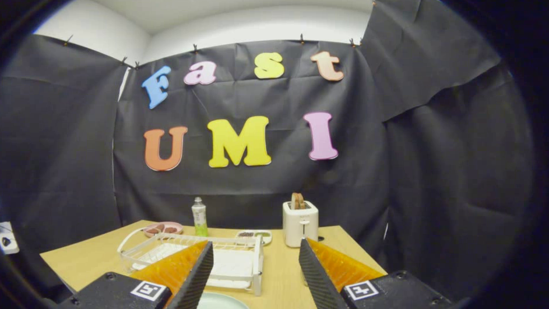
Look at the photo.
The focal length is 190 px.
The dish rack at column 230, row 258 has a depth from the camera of 50.2 cm.
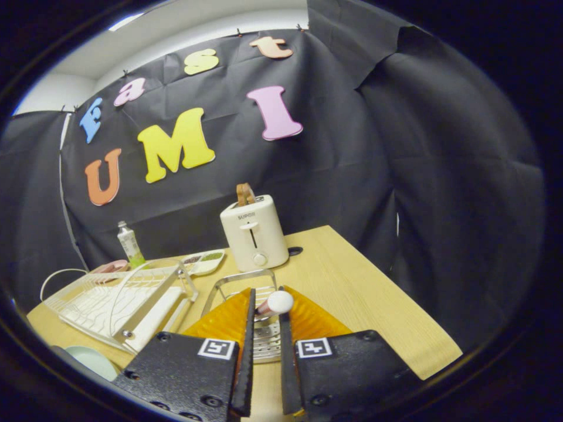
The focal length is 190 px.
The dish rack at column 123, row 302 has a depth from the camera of 26.3 cm.
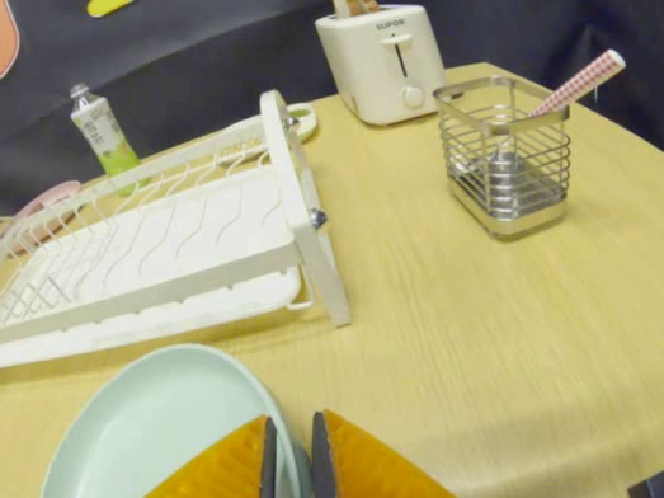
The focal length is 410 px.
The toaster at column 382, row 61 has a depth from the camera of 43.8 cm.
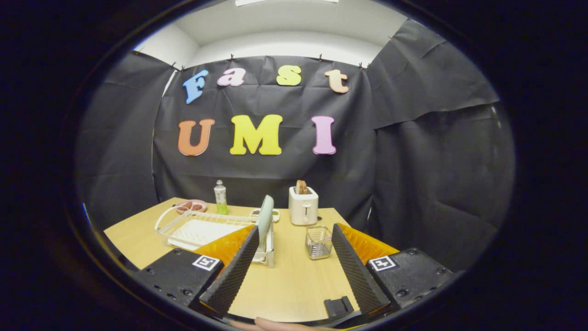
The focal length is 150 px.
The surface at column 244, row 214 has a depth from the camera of 74.0 cm.
